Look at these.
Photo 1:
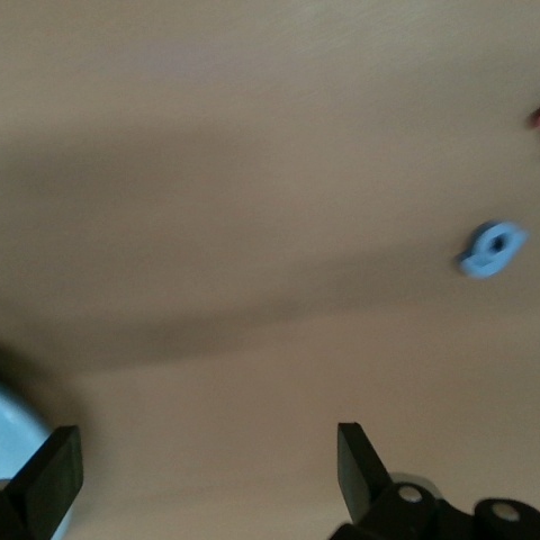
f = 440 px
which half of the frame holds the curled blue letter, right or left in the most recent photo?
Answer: Right.
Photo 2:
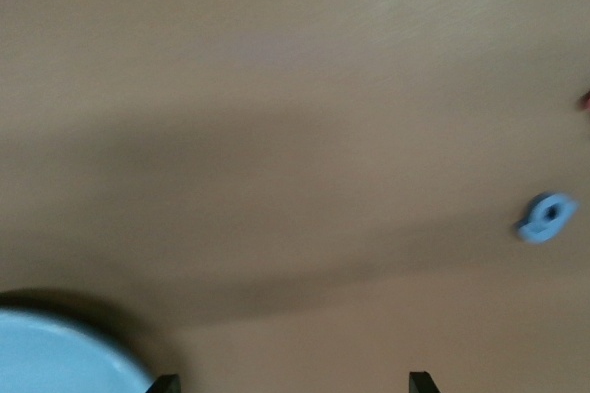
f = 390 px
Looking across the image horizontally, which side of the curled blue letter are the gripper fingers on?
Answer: Left.
